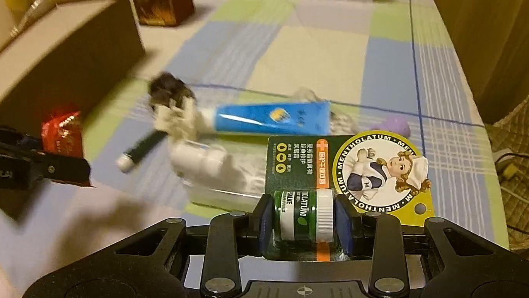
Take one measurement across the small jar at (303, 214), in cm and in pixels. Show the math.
Actual span ≈ 2.4 cm
Opposite edges: (303, 189), (304, 241)
Span in pixels = √((304 − 303)² + (241 − 189)²) = 52 px
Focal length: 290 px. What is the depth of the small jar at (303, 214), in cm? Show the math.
Distance from the camera = focal length × actual span / span in pixels = 290 × 2.4 / 52 = 13.4 cm
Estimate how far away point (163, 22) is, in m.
0.450
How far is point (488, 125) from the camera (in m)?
0.731
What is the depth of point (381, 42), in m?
0.418
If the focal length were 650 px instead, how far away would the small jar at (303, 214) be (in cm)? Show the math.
Distance from the camera = focal length × actual span / span in pixels = 650 × 2.4 / 52 = 30.0 cm
